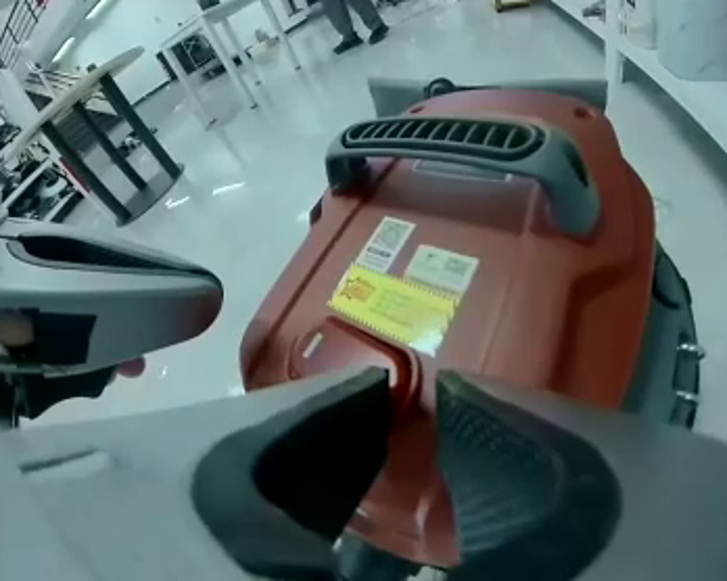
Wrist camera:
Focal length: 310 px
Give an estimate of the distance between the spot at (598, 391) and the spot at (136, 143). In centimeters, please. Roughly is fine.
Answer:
461 centimeters
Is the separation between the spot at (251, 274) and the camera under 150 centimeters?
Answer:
yep
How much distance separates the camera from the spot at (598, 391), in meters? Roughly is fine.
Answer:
0.12 meters
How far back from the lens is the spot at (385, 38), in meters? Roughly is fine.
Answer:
1.99 meters
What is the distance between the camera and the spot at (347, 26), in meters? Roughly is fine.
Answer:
2.08 meters
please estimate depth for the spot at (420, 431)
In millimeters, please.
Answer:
118 millimeters
